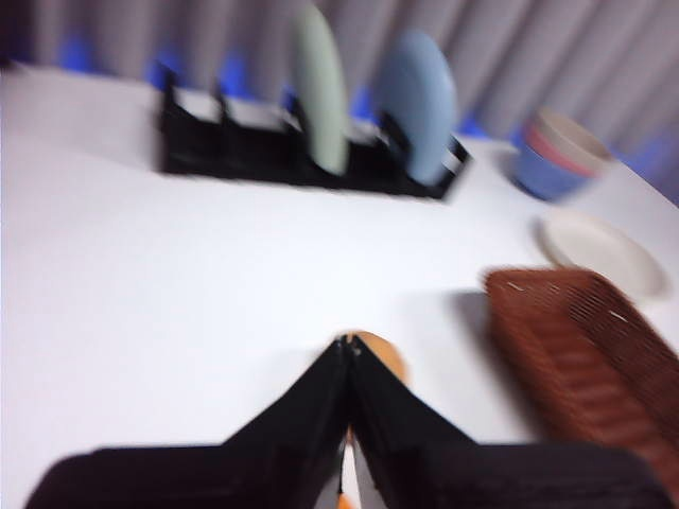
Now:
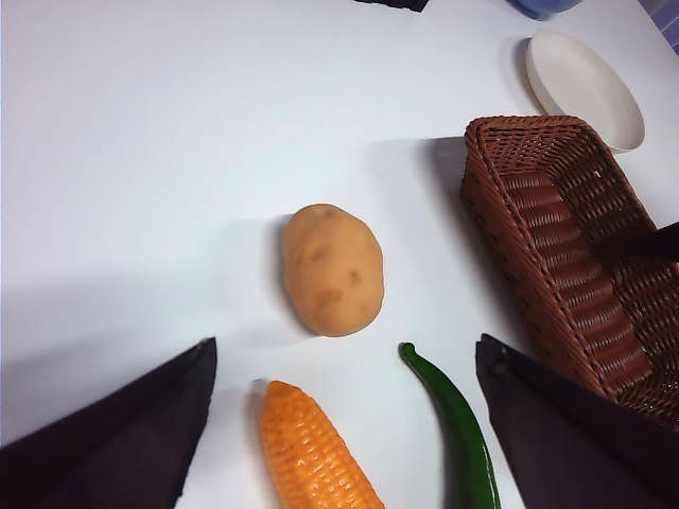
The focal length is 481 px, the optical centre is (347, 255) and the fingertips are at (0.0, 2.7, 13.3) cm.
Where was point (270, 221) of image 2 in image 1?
[309, 348]
